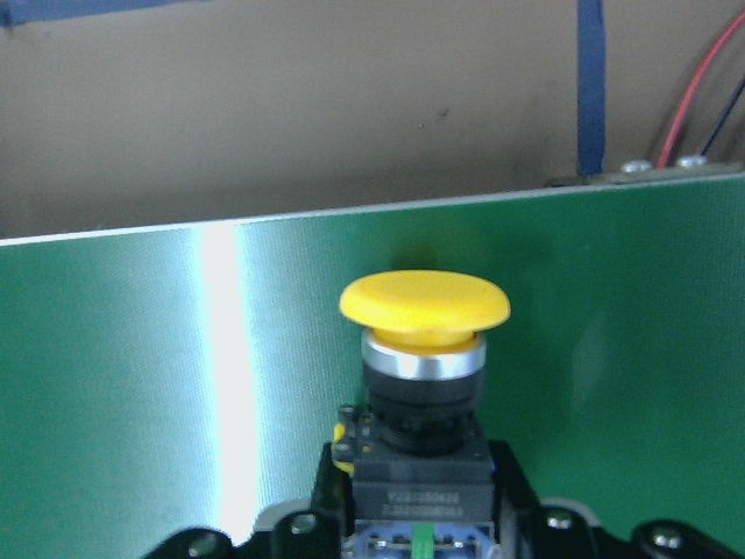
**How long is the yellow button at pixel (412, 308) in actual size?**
about 0.043 metres

